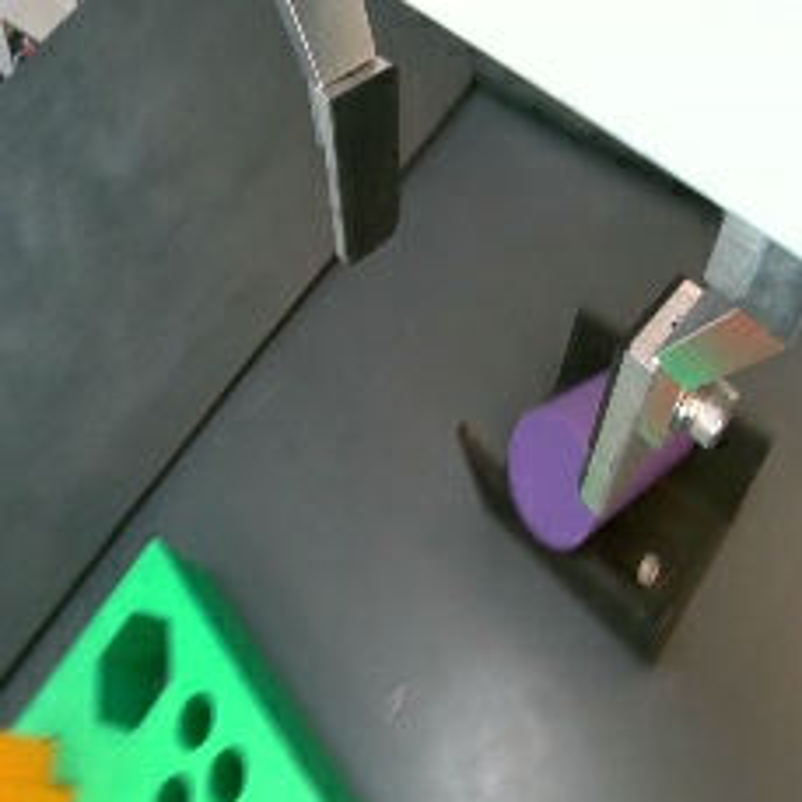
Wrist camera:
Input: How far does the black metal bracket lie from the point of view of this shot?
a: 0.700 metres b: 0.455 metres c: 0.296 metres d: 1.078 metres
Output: c
